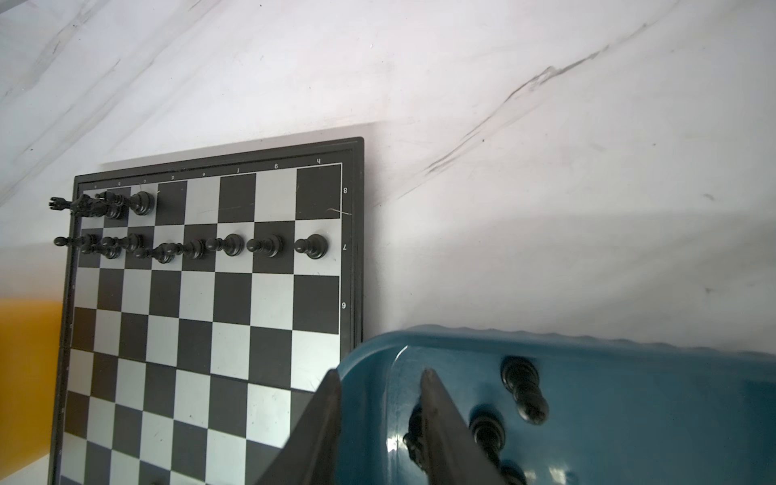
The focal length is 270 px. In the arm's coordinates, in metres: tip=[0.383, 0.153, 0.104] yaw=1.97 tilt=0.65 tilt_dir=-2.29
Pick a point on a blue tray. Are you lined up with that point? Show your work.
Blue tray: pixel (661, 413)
Spot straight below the gripper: (418, 325)
Offset right in the image ≈ 0.123 m
Offset up in the image ≈ -0.032 m
Image right, in the arm's axes = (cos(yaw), sin(yaw)) = (cos(1.97), sin(1.97)) = (-0.389, 0.921)
Image up, in the arm's axes = (-sin(yaw), cos(yaw)) = (-0.921, -0.389)
Move = offset right × image right + offset up × image up = 0.123 × (-0.389, 0.921) + (-0.032) × (-0.921, -0.389) = (-0.018, 0.126) m
Target = tip + move = (0.383, 0.153) + (-0.018, 0.126) = (0.365, 0.279) m
Distance to move = √((-0.018)² + 0.126²) = 0.127 m
Lined up (within 0.02 m)? 0.127 ≥ 0.02, so no
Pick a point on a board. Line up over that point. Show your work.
Board: pixel (200, 347)
Spot straight below the gripper: (418, 325)
Offset right in the image ≈ -0.166 m
Offset up in the image ≈ -0.021 m
Image right, in the arm's axes = (cos(yaw), sin(yaw)) = (cos(1.97), sin(1.97)) = (-0.389, 0.921)
Image up, in the arm's axes = (-sin(yaw), cos(yaw)) = (-0.921, -0.389)
Move = offset right × image right + offset up × image up = -0.166 × (-0.389, 0.921) + (-0.021) × (-0.921, -0.389) = (0.084, -0.145) m
Target = tip + move = (0.383, 0.153) + (0.084, -0.145) = (0.467, 0.008) m
Distance to move = √(0.084² + (-0.145)²) = 0.168 m
Already lined up (within 0.02 m)? 0.168 ≥ 0.02, so no
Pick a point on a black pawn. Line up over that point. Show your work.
Black pawn: pixel (313, 246)
Spot straight below the gripper: (418, 325)
Offset right in the image ≈ -0.061 m
Offset up in the image ≈ 0.049 m
Image right, in the arm's axes = (cos(yaw), sin(yaw)) = (cos(1.97), sin(1.97)) = (-0.389, 0.921)
Image up, in the arm's axes = (-sin(yaw), cos(yaw)) = (-0.921, -0.389)
Move = offset right × image right + offset up × image up = -0.061 × (-0.389, 0.921) + 0.049 × (-0.921, -0.389) = (-0.021, -0.075) m
Target = tip + move = (0.383, 0.153) + (-0.021, -0.075) = (0.362, 0.078) m
Distance to move = √((-0.021)² + (-0.075)²) = 0.078 m
Already lined up (within 0.02 m)? 0.078 ≥ 0.02, so no
